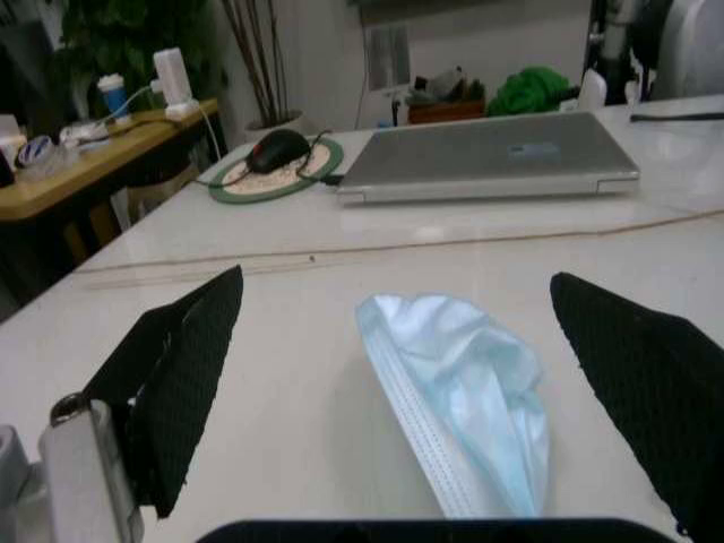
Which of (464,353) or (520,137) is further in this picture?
(520,137)

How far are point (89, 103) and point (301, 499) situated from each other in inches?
100.03

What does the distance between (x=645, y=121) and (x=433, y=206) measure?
0.31m

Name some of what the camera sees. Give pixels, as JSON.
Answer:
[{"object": "crumpled light-blue face mask", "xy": [463, 396]}]

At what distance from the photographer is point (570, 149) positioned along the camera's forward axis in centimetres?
39.7

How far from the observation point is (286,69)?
232.6 cm

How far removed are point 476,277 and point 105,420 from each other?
0.903 feet

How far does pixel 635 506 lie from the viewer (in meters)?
0.16

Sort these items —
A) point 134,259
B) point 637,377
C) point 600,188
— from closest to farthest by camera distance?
point 637,377 → point 600,188 → point 134,259

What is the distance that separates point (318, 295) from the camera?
0.32 meters

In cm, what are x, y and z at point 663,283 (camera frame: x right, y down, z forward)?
(21.8, 0.5, 25.7)

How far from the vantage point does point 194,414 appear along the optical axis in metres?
0.08

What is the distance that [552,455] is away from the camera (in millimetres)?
186

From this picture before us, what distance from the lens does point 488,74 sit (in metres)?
2.00

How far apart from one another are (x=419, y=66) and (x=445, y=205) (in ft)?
6.21

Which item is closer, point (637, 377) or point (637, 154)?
point (637, 377)

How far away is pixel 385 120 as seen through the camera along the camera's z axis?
2.24 metres

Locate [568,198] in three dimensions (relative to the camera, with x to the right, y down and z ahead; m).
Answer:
(0.210, -0.056, 0.361)
